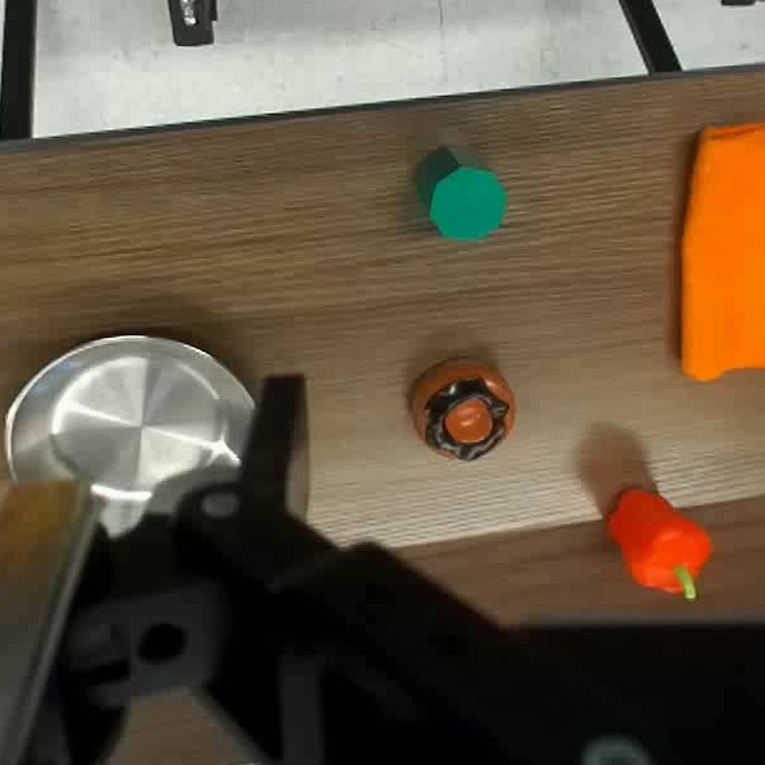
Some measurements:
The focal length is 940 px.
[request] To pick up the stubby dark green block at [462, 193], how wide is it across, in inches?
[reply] 1.5 in
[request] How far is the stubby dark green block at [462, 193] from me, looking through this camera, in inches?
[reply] 18.7 in
